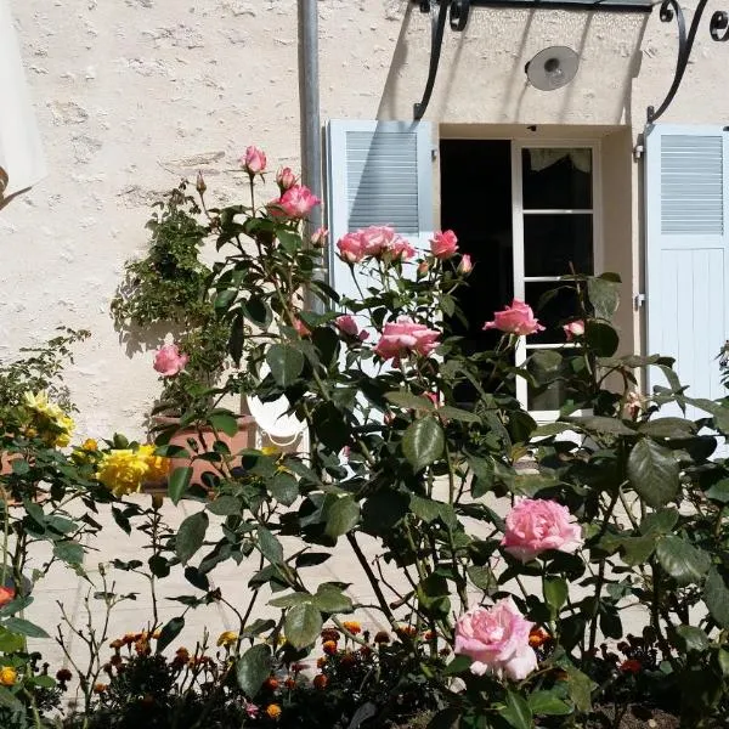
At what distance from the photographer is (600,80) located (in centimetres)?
698

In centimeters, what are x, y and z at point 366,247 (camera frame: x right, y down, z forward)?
(0, -22, 199)

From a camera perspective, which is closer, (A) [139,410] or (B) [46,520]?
(B) [46,520]

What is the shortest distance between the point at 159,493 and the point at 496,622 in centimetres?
103

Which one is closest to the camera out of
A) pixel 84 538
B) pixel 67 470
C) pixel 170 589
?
pixel 67 470

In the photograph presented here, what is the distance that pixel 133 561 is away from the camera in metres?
2.21

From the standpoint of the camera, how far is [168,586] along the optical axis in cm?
422

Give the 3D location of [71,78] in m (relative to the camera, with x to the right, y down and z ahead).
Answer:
(-1.75, -1.71, 6.43)

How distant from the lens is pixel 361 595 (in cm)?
413

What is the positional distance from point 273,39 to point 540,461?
5.32 meters

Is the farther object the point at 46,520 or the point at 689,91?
the point at 689,91

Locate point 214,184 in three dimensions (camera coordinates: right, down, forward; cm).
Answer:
(-92, -110, 656)

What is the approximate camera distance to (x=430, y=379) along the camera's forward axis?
191 cm

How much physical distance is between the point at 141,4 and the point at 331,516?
5.66 meters

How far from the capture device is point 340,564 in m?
4.55

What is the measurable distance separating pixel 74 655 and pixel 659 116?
5.20 metres

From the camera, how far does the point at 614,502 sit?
5.27 feet

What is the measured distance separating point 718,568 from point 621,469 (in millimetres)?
225

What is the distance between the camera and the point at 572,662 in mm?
1855

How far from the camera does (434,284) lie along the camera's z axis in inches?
87.6

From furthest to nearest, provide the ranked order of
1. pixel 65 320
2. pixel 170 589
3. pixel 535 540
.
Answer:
1. pixel 65 320
2. pixel 170 589
3. pixel 535 540

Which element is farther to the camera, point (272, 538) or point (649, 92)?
point (649, 92)

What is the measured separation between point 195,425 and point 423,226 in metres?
4.99
